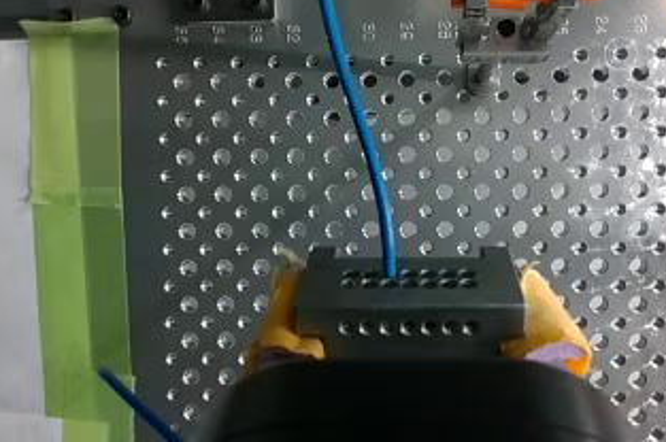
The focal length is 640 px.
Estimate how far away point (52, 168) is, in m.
0.35
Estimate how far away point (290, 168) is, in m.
0.34
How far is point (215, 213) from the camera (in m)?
0.35
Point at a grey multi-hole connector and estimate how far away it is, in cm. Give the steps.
Pixel: (441, 311)
Endpoints: (296, 304), (522, 302)
Size in pixels = sqrt((522 - 296)^2 + (304 - 302)^2) = 226 px
True size ≈ 4.0 cm
Distance from the camera = focal length * true size / size in pixels = 640 * 4.0 / 226 = 11.3 cm
